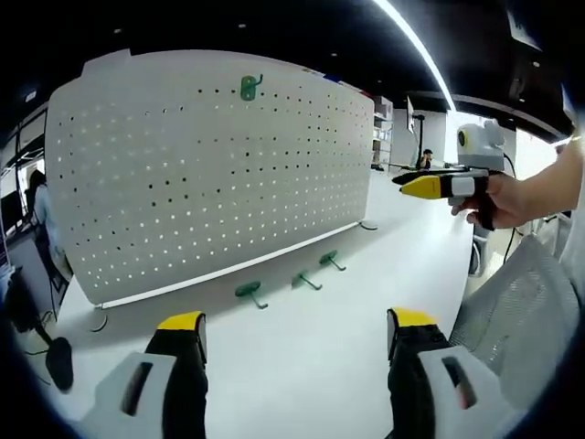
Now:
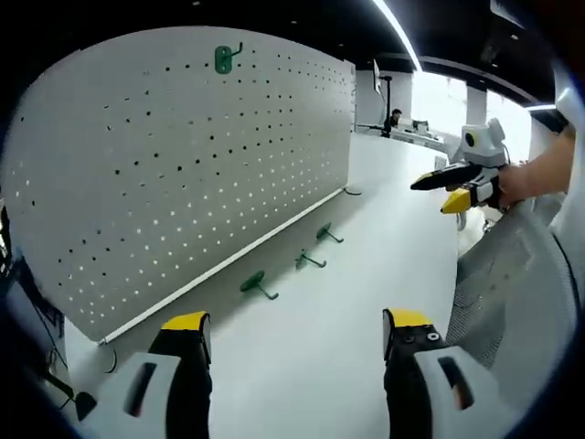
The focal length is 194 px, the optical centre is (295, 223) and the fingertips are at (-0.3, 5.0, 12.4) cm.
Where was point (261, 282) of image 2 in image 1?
[255, 292]
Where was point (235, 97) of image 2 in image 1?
[257, 122]
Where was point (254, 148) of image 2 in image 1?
[270, 171]
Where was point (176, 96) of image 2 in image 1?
[205, 115]
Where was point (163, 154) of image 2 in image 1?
[186, 162]
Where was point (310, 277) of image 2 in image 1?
[304, 296]
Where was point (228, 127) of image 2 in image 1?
[247, 148]
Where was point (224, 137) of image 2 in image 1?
[243, 157]
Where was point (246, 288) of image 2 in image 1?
[241, 294]
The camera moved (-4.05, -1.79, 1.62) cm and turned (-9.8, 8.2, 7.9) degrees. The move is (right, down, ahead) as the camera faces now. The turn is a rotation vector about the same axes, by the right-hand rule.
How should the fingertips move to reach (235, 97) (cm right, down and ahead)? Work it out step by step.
Same point in image 1: (257, 122)
Lens distortion: too large to triangulate
Estimated depth ≈ 21.6 cm
Right of the camera ≈ -8.2 cm
Down from the camera ≈ -17.3 cm
From the fingertips = (right, down, depth) - fingertips = (-8.2, -17.3, 21.6) - (-0.3, 5.0, 12.4) = (-7.9, -22.3, 9.2) cm
Between the fingers? no
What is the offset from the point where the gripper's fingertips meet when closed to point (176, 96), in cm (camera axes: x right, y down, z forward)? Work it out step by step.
Same point in image 1: (205, 115)
Lens distortion: too large to triangulate
Estimated depth ≈ 15.7 cm
Right of the camera ≈ -13.7 cm
Down from the camera ≈ -14.8 cm
From the fingertips = (right, down, depth) - fingertips = (-13.7, -14.8, 15.7) - (-0.3, 5.0, 12.4) = (-13.4, -19.8, 3.3) cm
Between the fingers? no
